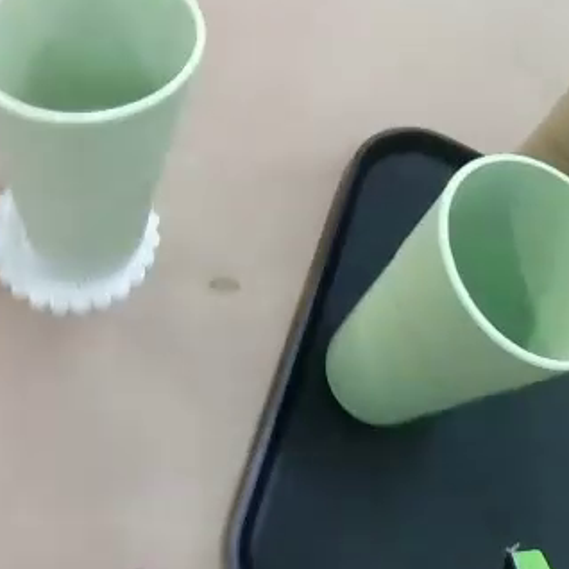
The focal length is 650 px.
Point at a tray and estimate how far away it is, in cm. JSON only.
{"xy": [371, 535], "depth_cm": 34.0}
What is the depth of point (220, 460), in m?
0.327
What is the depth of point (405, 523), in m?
0.349
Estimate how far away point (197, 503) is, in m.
0.317
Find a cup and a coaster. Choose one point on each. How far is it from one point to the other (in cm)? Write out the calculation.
Cup: at (503, 294), depth ≈ 30.2 cm
Coaster: at (16, 263), depth ≈ 31.5 cm
Gap in the image plane ≈ 25.1 cm
Depth gap = 31.5 − 30.2 = 1.3 cm
Distance = √(gap in the image plane² + depth gap²) = √(25.1² + 1.3²) = 25.1 cm
